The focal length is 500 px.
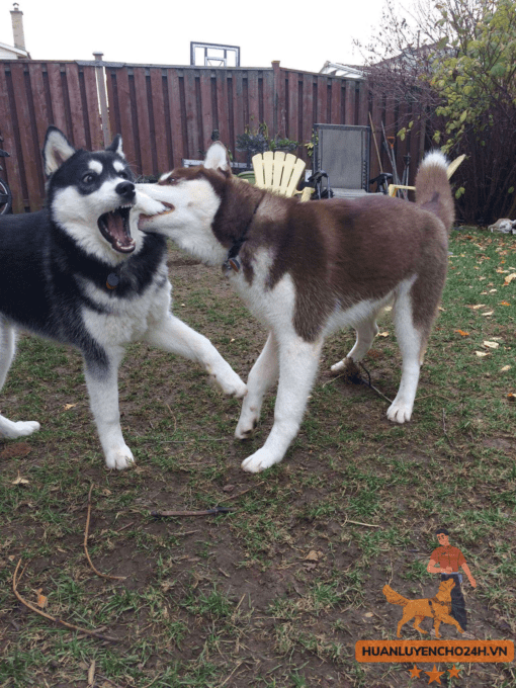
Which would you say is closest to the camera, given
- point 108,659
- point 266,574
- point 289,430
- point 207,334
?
point 108,659

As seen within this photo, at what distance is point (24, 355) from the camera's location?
390 cm

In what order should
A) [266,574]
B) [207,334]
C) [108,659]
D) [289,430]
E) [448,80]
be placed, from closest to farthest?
[108,659] < [266,574] < [289,430] < [207,334] < [448,80]

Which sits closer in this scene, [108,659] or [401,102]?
[108,659]

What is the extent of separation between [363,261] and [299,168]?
16.5 feet

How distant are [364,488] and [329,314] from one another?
0.84 metres

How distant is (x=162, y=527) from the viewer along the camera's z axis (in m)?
2.02

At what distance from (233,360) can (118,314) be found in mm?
1492

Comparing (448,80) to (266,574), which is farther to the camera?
(448,80)

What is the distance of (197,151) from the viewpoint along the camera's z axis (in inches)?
368

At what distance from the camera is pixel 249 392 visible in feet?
8.24

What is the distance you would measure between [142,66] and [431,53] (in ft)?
17.0

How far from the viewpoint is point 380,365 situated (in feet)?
11.7

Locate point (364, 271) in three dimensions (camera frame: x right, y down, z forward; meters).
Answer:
(0.54, -0.36, 2.50)

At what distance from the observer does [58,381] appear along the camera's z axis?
3477 millimetres

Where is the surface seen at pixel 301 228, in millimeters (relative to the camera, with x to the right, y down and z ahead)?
(202, -544, 2332)

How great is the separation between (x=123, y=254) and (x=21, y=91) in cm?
828

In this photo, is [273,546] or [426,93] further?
[426,93]

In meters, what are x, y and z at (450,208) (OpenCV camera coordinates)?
(1.17, -0.82, 3.02)

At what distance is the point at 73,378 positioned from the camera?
3518 mm

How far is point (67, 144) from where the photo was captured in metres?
2.34

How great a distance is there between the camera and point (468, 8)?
8297 millimetres

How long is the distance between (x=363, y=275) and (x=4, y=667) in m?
2.09
